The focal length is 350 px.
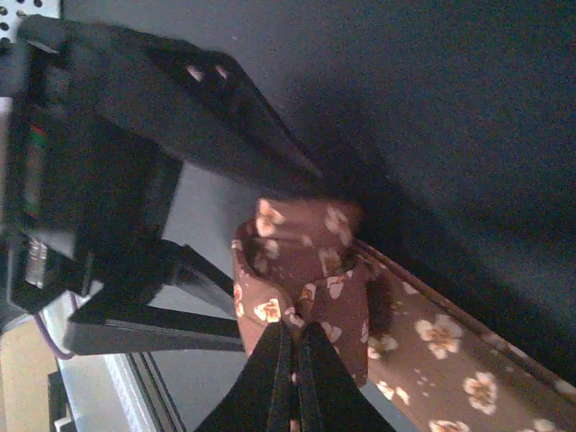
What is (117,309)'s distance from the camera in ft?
0.43

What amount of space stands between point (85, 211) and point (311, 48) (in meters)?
0.10

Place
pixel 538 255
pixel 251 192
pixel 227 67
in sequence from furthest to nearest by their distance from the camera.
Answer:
pixel 251 192 > pixel 227 67 > pixel 538 255

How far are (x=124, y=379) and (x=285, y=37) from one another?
14.65 inches

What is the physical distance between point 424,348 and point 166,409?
272mm

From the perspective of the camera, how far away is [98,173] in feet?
0.35

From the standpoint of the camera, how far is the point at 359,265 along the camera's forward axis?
106mm

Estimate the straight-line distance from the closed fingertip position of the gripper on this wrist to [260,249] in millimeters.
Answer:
31

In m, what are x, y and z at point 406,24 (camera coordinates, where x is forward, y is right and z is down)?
(0.103, 0.036, -0.057)

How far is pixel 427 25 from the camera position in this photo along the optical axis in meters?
0.10

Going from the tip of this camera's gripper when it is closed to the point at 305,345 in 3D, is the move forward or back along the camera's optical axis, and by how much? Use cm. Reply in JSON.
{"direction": "back", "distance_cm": 1.8}

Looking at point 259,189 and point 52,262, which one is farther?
point 52,262

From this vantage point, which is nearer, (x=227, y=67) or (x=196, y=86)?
(x=196, y=86)

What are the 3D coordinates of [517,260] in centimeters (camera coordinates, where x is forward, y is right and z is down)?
(8.9, 5.9, 1.1)

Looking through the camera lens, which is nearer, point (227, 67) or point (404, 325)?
point (404, 325)

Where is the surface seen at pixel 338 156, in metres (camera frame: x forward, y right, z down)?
(0.128, 0.020, -0.022)

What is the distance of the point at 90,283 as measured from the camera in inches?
5.51

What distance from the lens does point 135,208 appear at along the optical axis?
139 millimetres

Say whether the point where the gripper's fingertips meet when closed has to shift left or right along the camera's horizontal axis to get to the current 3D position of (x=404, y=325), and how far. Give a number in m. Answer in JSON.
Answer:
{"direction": "right", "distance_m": 0.033}

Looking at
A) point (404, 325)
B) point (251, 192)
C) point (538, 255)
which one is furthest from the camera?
point (251, 192)

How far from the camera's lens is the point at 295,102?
141mm

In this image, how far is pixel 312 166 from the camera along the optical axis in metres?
0.12

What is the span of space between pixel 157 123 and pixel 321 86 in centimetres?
6.5

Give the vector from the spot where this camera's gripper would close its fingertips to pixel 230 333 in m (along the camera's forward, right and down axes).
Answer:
(0.040, -0.023, 0.012)

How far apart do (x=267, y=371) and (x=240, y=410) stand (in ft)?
0.04

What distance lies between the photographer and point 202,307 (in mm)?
222

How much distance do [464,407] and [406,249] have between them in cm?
4.6
